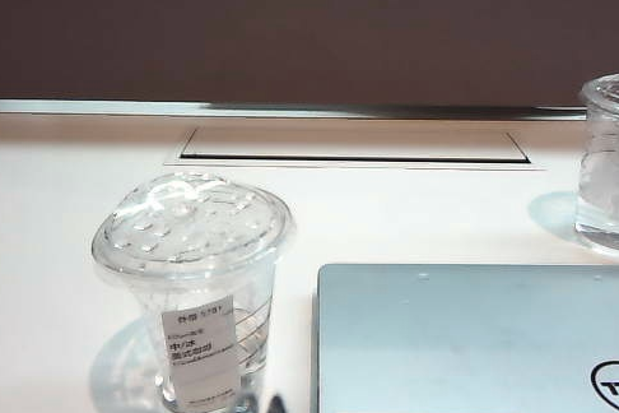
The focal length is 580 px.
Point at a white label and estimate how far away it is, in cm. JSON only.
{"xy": [200, 334], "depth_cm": 26.8}
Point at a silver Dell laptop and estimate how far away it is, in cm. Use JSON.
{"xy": [582, 357], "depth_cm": 32.5}
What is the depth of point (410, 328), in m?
0.345
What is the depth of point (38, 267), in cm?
43.7
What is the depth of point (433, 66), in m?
0.710
